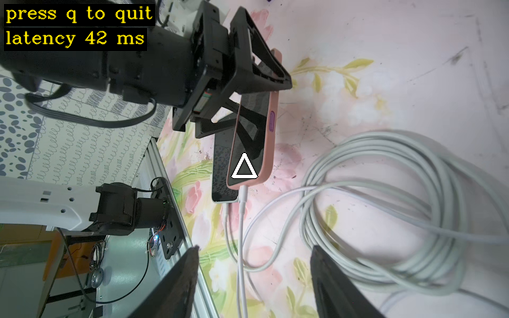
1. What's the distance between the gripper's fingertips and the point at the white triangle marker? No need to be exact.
Around 9 cm, I'd say.
